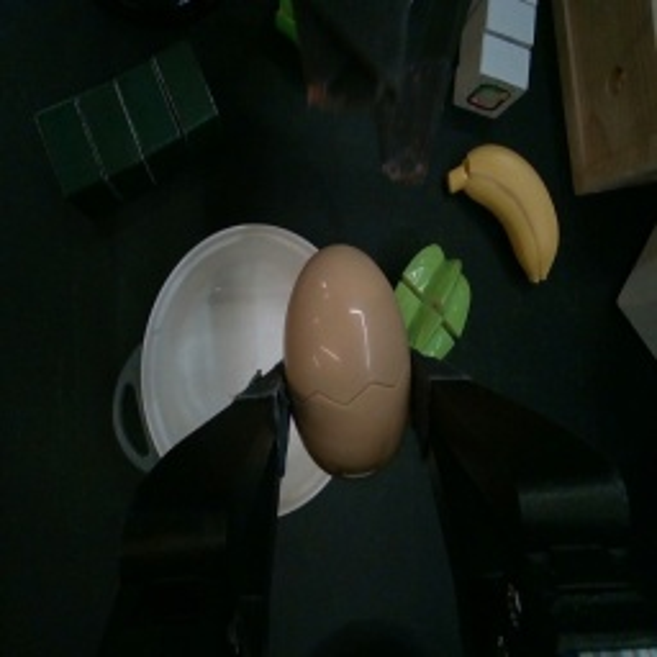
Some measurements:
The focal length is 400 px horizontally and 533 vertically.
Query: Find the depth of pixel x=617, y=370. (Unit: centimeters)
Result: 29.2 cm
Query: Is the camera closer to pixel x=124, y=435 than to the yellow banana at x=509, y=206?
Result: Yes
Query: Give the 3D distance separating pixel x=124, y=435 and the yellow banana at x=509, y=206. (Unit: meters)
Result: 0.252 m
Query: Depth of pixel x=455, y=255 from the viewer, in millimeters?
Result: 274 mm
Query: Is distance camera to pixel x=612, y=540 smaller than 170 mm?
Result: Yes
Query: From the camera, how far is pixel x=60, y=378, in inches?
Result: 8.9 in
